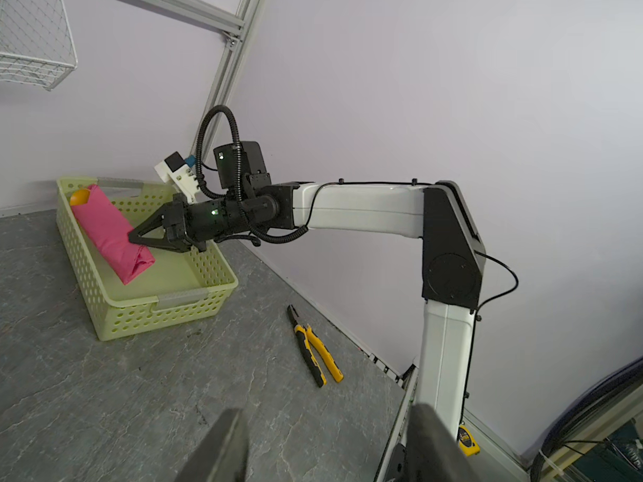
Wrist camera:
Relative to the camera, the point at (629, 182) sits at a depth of 57.8 cm.
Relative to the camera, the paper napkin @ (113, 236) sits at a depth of 54.6 cm.
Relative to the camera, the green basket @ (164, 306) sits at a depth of 52.9 cm.
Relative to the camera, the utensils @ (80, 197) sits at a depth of 58.6 cm.
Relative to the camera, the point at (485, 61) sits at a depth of 62.3 cm.
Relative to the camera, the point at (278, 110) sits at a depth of 81.7 cm.
